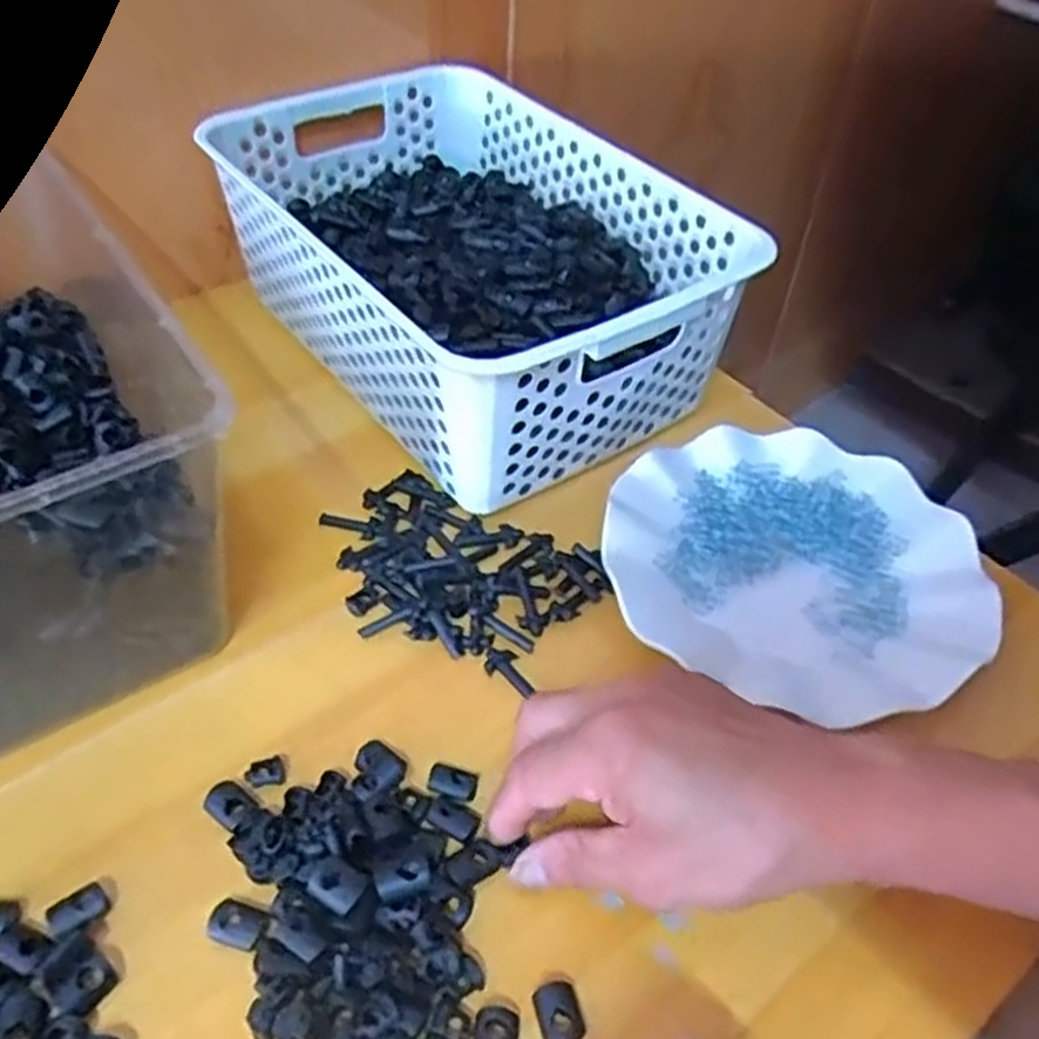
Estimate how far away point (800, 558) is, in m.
0.455
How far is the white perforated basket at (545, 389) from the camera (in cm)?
55.6
